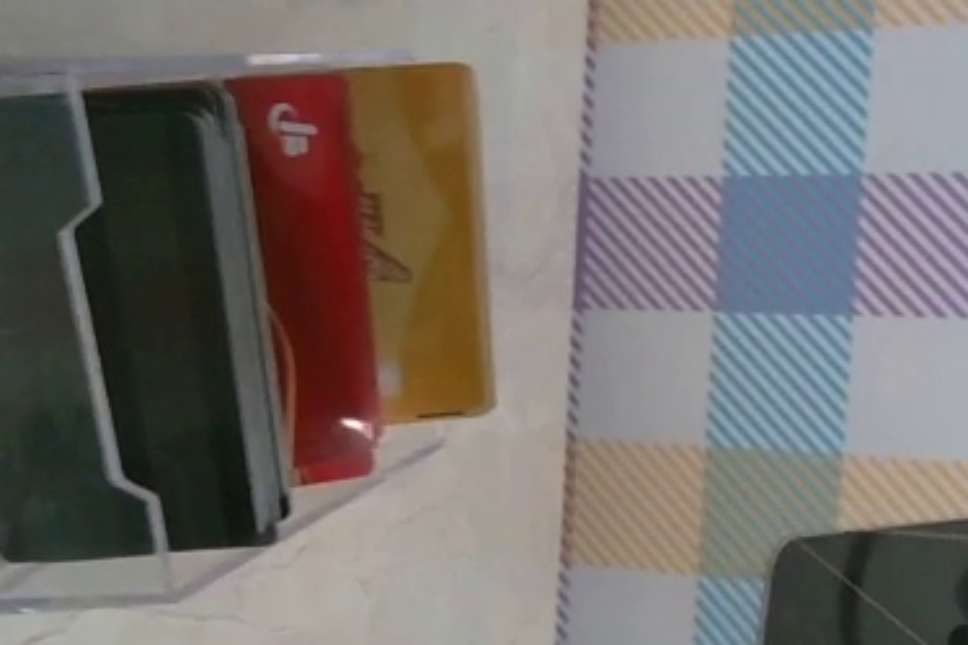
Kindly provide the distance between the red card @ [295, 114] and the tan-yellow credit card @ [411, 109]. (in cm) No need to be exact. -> 3cm
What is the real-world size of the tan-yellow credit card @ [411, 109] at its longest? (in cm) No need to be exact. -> 8cm
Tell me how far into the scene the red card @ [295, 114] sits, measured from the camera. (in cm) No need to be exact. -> 21cm
